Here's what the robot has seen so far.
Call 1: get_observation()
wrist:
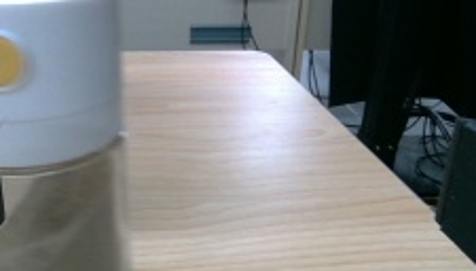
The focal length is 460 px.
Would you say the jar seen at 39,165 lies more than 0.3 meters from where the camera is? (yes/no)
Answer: No.
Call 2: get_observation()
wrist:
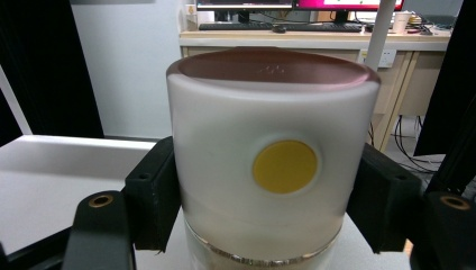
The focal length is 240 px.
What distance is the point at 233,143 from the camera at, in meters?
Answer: The camera is 0.057 meters from the point at 233,143.
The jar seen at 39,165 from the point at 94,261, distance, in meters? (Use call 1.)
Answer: They're about 0.044 meters apart.
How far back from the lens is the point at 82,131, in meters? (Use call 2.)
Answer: Estimated at 1.397 meters.
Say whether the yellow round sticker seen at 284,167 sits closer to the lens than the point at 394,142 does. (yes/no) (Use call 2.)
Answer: Yes.
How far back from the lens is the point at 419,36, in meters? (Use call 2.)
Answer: I'd estimate 1.154 meters.
